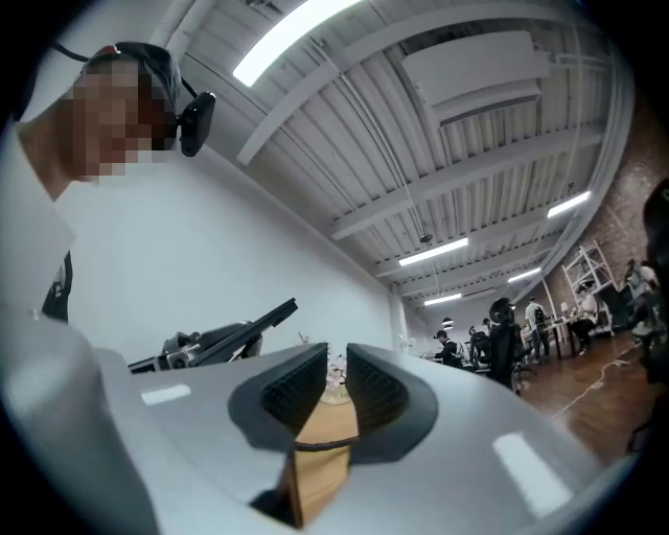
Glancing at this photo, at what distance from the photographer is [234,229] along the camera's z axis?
1.36m

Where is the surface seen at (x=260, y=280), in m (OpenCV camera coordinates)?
(-0.751, 0.142, 1.471)

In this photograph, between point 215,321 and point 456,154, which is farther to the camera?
point 456,154

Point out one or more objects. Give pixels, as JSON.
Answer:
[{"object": "person", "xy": [43, 168]}, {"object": "dark cord", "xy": [319, 446]}, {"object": "black handset", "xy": [257, 322]}]

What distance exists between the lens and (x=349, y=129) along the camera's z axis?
140.7 cm

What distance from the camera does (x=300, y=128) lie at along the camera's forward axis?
4.575ft

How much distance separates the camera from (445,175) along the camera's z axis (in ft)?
5.26

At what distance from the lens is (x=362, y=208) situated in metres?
2.33

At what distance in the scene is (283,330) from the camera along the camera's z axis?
150.2 centimetres

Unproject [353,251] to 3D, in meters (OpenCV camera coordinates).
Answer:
(0.355, -0.307, 3.195)

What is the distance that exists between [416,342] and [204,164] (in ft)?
19.72

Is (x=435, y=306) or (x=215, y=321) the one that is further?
(x=435, y=306)

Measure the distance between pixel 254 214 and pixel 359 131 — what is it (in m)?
1.50

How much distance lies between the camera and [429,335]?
15.469 feet

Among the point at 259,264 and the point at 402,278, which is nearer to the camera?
the point at 259,264

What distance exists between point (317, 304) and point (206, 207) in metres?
1.65

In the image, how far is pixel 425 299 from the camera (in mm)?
4666

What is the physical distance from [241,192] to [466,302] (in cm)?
651.9
